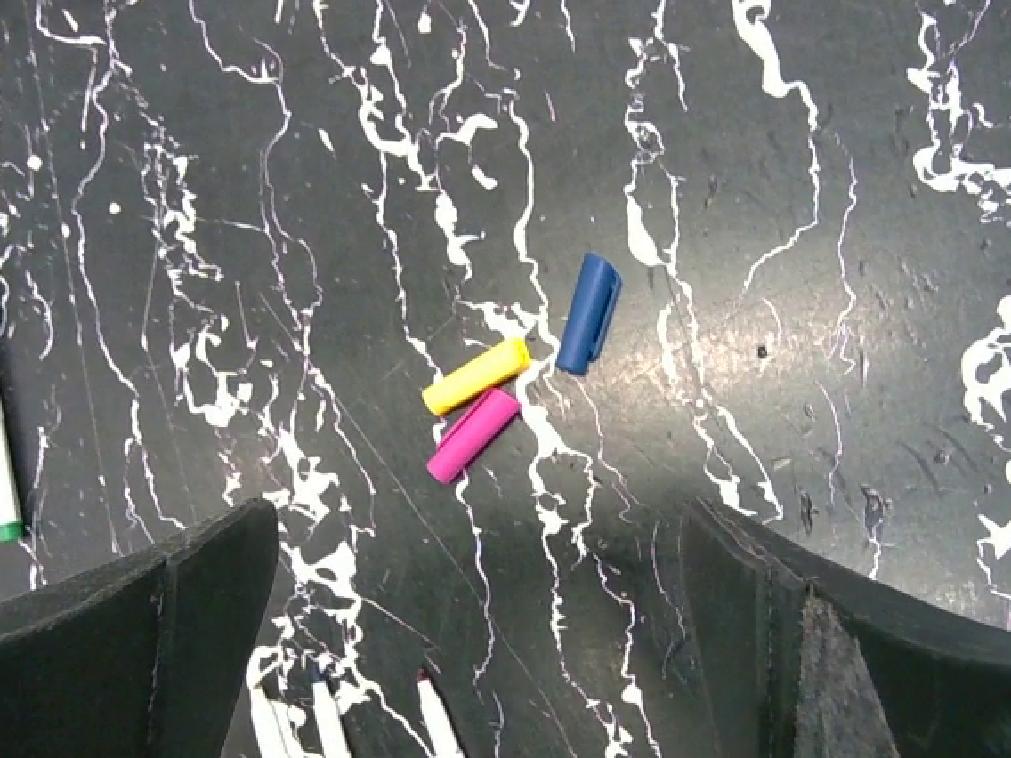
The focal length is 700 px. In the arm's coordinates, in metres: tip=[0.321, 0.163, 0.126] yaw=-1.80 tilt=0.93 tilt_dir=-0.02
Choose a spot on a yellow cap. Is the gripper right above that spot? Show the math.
Yellow cap: at (508, 356)
Going straight down, the gripper lands at: (566, 486)
Offset right in the image ~ -0.020 m
Offset up in the image ~ 0.047 m
Image right, in the arm's axes = (cos(yaw), sin(yaw)) = (cos(-1.80), sin(-1.80)) = (-0.227, -0.974)
Image up, in the arm's axes = (-sin(yaw), cos(yaw)) = (0.974, -0.227)
Move = offset right * image right + offset up * image up = -0.020 * (-0.227, -0.974) + 0.047 * (0.974, -0.227) = (0.050, 0.009) m
Target = tip + move = (0.321, 0.163) + (0.050, 0.009) = (0.371, 0.172) m
Distance to move = sqrt(0.050**2 + 0.009**2) = 0.051 m
Lined up (within 0.02 m)? 0.051 >= 0.02, so no
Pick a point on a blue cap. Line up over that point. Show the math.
Blue cap: at (598, 283)
Going straight down, the gripper lands at: (566, 486)
Offset right in the image ~ 0.013 m
Offset up in the image ~ 0.072 m
Image right, in the arm's axes = (cos(yaw), sin(yaw)) = (cos(-1.80), sin(-1.80)) = (-0.227, -0.974)
Image up, in the arm's axes = (-sin(yaw), cos(yaw)) = (0.974, -0.227)
Move = offset right * image right + offset up * image up = 0.013 * (-0.227, -0.974) + 0.072 * (0.974, -0.227) = (0.067, -0.029) m
Target = tip + move = (0.321, 0.163) + (0.067, -0.029) = (0.388, 0.134) m
Distance to move = sqrt(0.067**2 + (-0.029)**2) = 0.073 m
Already lined up (within 0.02 m)? 0.073 >= 0.02, so no
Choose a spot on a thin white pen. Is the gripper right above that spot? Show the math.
Thin white pen: at (333, 737)
Going straight down, the gripper lands at: (566, 486)
Offset right in the image ~ -0.090 m
Offset up in the image ~ -0.099 m
Image right, in the arm's axes = (cos(yaw), sin(yaw)) = (cos(-1.80), sin(-1.80)) = (-0.227, -0.974)
Image up, in the arm's axes = (-sin(yaw), cos(yaw)) = (0.974, -0.227)
Move = offset right * image right + offset up * image up = -0.090 * (-0.227, -0.974) + (-0.099) * (0.974, -0.227) = (-0.076, 0.110) m
Target = tip + move = (0.321, 0.163) + (-0.076, 0.110) = (0.245, 0.273) m
Distance to move = sqrt((-0.076)**2 + 0.110**2) = 0.134 m
Lined up (within 0.02 m)? 0.134 >= 0.02, so no
